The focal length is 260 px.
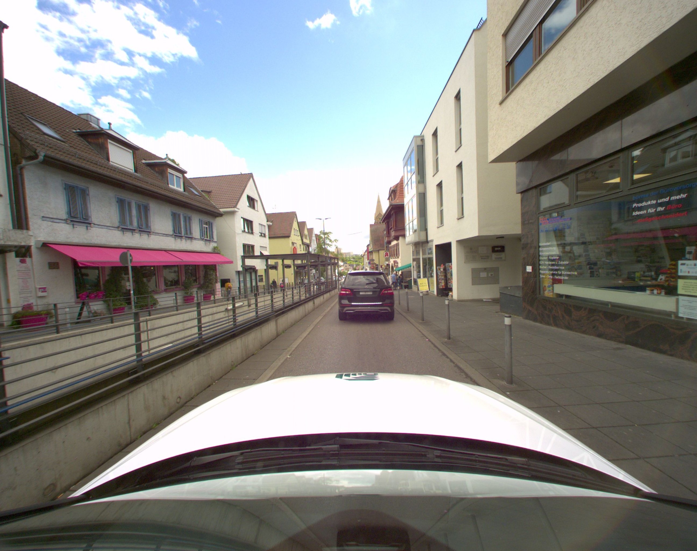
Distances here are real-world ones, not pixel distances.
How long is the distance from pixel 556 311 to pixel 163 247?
1970 centimetres

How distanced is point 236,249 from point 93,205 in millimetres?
13193

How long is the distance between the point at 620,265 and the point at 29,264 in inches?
753

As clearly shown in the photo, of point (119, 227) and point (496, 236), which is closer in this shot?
point (496, 236)

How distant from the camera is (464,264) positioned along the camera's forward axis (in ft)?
41.2

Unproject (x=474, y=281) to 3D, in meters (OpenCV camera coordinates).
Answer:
(5.85, 0.33, 12.58)

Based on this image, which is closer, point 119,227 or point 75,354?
point 75,354

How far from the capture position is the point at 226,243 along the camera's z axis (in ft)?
83.1

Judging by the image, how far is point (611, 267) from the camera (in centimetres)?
645

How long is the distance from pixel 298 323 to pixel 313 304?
3187mm

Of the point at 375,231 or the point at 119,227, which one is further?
the point at 375,231

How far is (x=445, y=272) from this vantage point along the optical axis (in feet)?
51.6

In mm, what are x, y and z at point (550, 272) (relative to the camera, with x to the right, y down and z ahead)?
(4924, -27, 6516)

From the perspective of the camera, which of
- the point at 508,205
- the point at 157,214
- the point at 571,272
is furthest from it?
the point at 157,214

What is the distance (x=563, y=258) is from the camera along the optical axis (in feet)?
21.4

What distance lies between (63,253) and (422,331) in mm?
14649

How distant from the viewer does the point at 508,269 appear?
41.1 feet

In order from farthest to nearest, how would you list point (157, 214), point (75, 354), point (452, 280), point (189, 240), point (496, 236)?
point (189, 240) → point (157, 214) → point (452, 280) → point (496, 236) → point (75, 354)

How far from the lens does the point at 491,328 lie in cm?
651

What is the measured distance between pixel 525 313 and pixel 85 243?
696 inches

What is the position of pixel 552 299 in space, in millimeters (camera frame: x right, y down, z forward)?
(4798, 594, 6278)

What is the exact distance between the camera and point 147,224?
49.9 ft

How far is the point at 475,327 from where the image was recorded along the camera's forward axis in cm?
677
